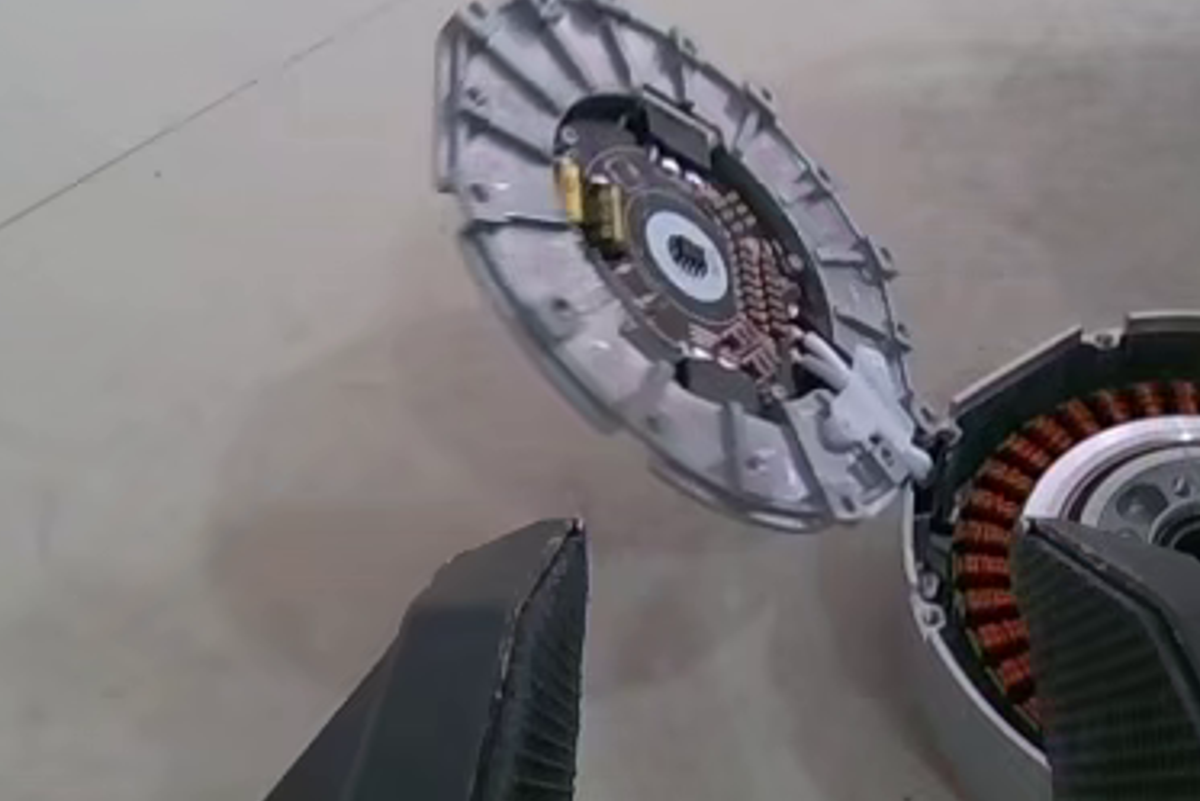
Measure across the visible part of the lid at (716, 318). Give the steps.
Real size ~ 8.2 cm
Endpoints: (493, 8), (860, 517)
Apparent size = sqrt((860 - 493)**2 + (517 - 8)**2) = 628 px
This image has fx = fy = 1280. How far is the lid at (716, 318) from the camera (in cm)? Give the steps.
Distance from the camera = focal length * real size / apparent size = 1280 * 8.2 / 628 = 16.7 cm
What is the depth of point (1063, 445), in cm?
20.0
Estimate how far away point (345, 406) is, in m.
0.253
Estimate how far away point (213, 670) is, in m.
0.216
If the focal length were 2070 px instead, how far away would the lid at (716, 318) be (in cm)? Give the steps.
Distance from the camera = focal length * real size / apparent size = 2070 * 8.2 / 628 = 27.0 cm
